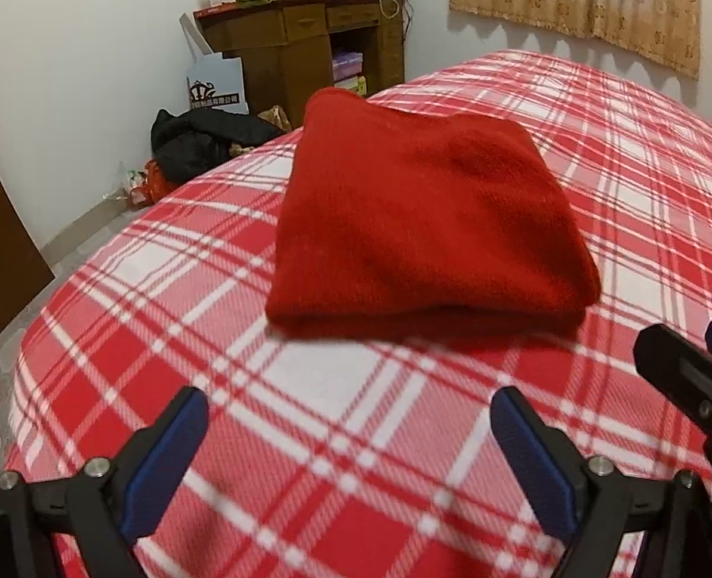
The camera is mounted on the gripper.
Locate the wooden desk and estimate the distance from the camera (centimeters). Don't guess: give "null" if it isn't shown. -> (310,43), 132cm
